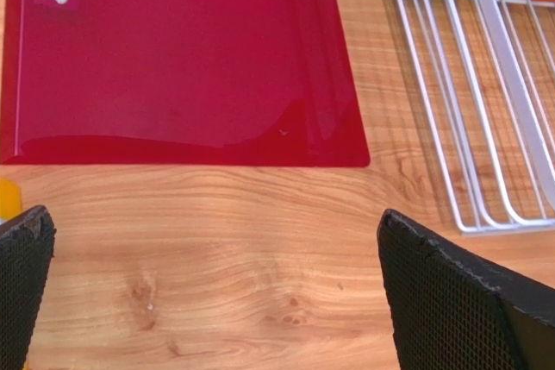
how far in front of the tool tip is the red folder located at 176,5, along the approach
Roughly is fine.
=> 10 in
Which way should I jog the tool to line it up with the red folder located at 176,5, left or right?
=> left
